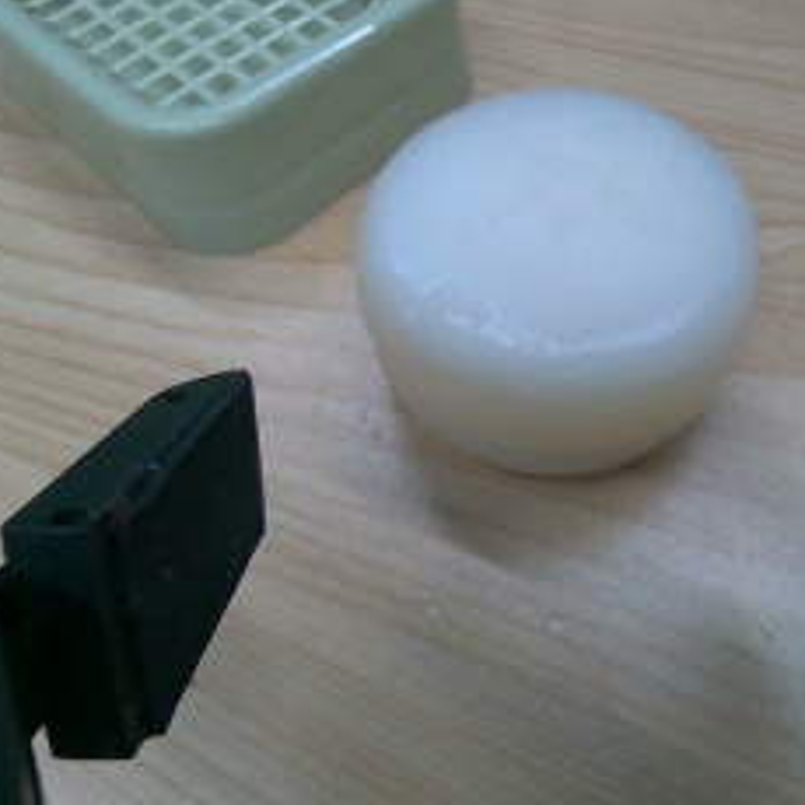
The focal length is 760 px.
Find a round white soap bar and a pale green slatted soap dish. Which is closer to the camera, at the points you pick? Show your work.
Round white soap bar: pixel (558, 278), depth: about 11.1 cm
Pale green slatted soap dish: pixel (218, 71), depth: about 17.3 cm
Comparison: 11.1 < 17.3
Closer to the camera: round white soap bar
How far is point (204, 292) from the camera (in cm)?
16.1
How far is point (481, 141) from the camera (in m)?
0.12
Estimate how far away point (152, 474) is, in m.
0.07
